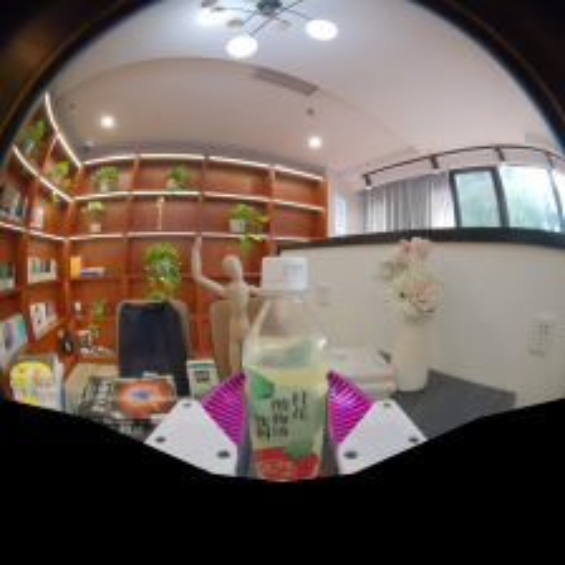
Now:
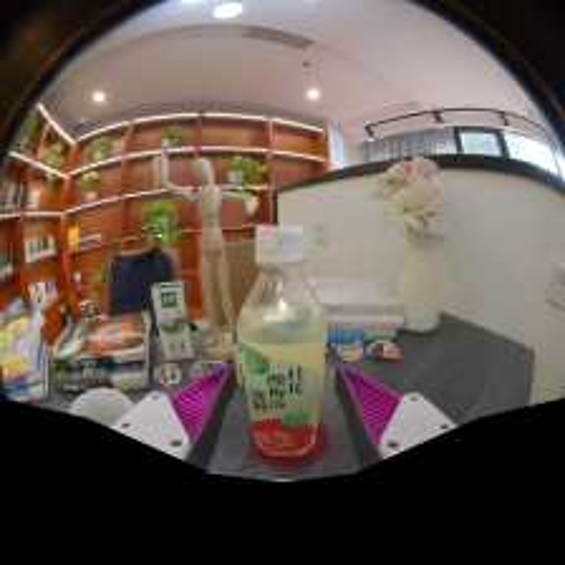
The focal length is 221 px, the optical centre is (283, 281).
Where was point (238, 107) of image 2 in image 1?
[242, 152]
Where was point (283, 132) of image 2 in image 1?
[284, 180]
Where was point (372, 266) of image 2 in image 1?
[369, 328]
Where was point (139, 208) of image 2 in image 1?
[143, 247]
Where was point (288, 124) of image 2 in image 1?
[289, 172]
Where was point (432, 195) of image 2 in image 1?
[427, 282]
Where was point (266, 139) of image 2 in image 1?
[268, 188]
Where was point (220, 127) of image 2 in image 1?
[224, 172]
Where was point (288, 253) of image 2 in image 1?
moved
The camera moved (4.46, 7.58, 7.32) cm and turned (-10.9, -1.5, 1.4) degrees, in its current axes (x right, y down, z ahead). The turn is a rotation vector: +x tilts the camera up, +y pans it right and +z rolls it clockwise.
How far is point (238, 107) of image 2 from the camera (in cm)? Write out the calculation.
In image 1: (242, 152)
Lens distortion: too large to triangulate
Estimated depth: about 187.0 cm
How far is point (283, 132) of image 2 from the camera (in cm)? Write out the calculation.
In image 1: (284, 180)
Lens distortion: too large to triangulate
Estimated depth: about 231.6 cm
